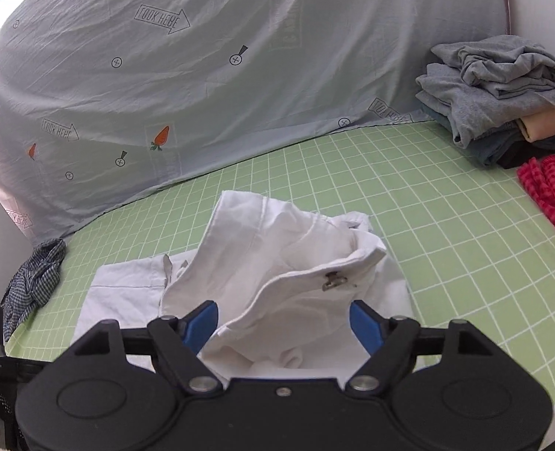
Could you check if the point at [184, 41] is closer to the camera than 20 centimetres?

no

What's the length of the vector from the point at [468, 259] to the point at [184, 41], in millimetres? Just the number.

669

